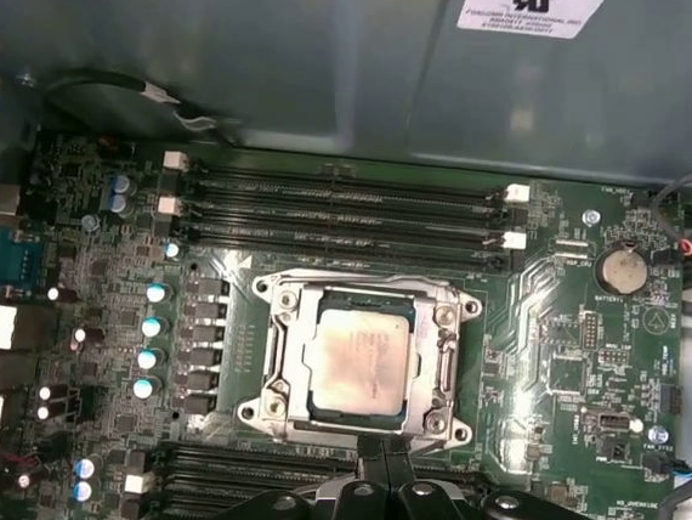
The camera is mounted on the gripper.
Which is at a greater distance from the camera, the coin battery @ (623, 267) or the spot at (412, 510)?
Looks like the coin battery @ (623, 267).
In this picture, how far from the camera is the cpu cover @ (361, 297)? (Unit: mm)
Depth: 213 mm.
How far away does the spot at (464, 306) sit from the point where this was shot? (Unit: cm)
Around 21.4 cm.
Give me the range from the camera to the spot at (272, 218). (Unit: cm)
Approximately 21.7 cm.
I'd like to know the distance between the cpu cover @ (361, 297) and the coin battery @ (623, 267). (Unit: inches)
Estimated: 4.6 in.
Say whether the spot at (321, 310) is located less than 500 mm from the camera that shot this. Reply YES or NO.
YES
